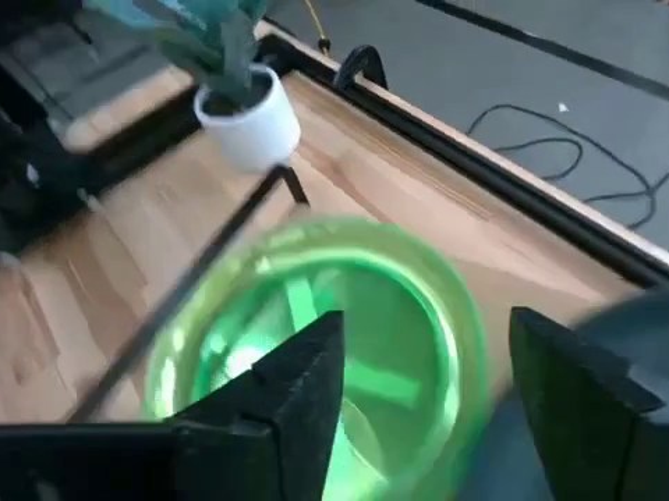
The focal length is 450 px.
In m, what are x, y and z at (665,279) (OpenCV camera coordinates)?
(0.261, 0.023, 0.329)

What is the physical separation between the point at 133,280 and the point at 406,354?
0.37m

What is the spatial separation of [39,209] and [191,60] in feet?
0.87

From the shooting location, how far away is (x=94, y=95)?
93.67 inches

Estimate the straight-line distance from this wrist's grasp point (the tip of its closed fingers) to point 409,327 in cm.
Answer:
10.9

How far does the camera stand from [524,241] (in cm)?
39.5

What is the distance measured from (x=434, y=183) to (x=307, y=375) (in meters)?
0.41

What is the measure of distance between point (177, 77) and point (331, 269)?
1.866 ft

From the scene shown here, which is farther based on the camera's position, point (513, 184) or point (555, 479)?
point (513, 184)

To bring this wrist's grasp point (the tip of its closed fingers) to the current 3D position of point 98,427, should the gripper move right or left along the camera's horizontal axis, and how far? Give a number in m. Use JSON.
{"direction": "left", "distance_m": 0.042}

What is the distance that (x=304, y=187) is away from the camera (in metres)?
0.51

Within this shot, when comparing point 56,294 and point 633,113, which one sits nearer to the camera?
point 56,294

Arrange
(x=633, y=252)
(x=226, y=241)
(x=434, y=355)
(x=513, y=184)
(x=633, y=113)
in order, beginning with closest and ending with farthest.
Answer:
1. (x=434, y=355)
2. (x=633, y=252)
3. (x=513, y=184)
4. (x=226, y=241)
5. (x=633, y=113)

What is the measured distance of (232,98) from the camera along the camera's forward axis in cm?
50.2

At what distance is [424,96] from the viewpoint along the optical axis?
1872 millimetres

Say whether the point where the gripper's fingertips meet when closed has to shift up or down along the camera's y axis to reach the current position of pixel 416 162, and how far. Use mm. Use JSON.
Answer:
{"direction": "up", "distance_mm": 115}

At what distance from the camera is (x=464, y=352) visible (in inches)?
7.78

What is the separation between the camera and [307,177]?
0.51m

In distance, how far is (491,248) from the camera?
1.311ft

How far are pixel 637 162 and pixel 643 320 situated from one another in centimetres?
153.2

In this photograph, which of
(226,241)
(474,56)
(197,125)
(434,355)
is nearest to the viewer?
(434,355)

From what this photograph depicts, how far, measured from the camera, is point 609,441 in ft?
0.20

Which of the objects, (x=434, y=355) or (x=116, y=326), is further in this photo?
(x=116, y=326)

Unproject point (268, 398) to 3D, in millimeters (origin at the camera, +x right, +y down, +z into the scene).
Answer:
(-9, 21, 66)

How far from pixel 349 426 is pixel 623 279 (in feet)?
0.93

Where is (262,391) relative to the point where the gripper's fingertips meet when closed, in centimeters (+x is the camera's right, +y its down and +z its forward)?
(-3.3, 0.2, -4.0)

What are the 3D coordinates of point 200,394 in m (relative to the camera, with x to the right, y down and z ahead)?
(-0.063, 0.069, 0.224)
